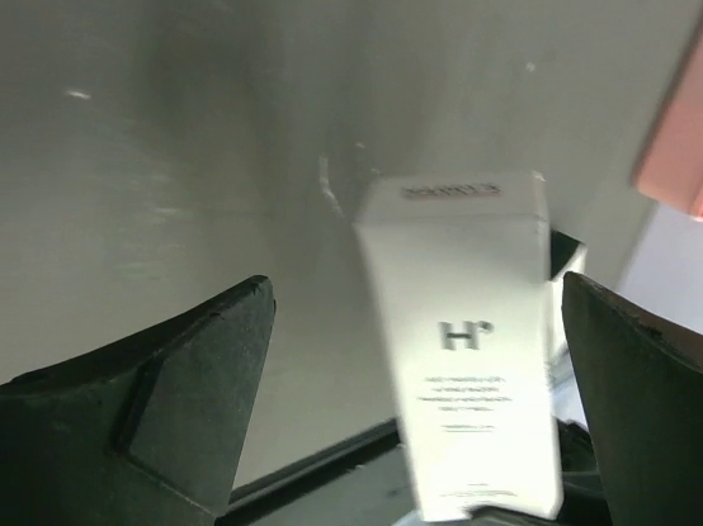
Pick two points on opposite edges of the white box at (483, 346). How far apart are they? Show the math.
Actual size ≈ 5.3 cm
Edges: (387, 351), (549, 343)
Apparent size = √((549 - 387)² + (351 - 343)²) = 162 px
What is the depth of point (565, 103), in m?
0.405
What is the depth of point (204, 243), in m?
0.217
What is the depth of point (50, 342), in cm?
18.5
